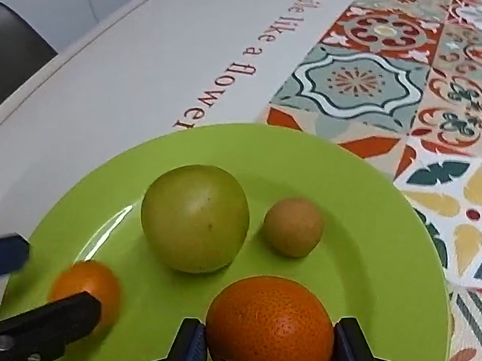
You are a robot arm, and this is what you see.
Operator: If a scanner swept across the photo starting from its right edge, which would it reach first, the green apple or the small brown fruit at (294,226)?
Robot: the small brown fruit
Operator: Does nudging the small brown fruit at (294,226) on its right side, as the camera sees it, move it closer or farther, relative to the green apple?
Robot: closer
